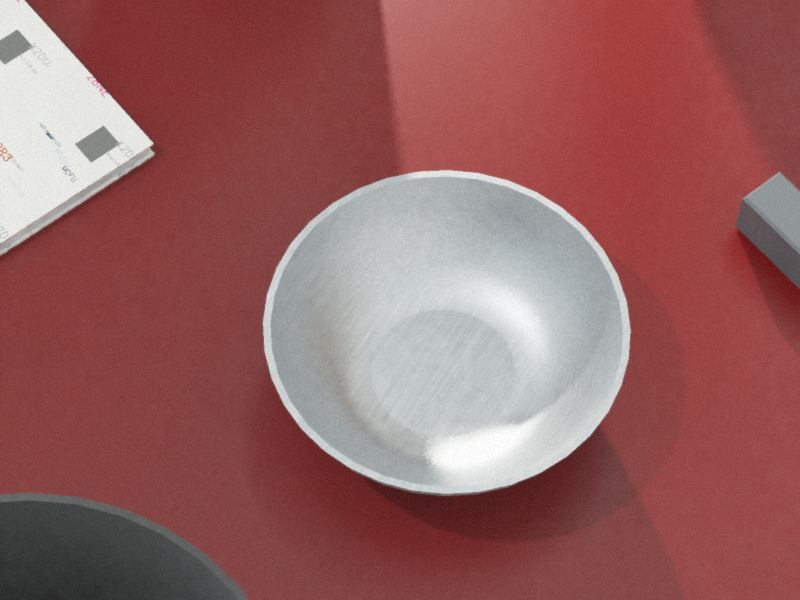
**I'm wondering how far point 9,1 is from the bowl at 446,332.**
25.9 cm

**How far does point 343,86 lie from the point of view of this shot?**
109.5 cm

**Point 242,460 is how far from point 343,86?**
19.2 cm

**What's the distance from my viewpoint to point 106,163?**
106.2 cm

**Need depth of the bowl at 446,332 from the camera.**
103.0 cm

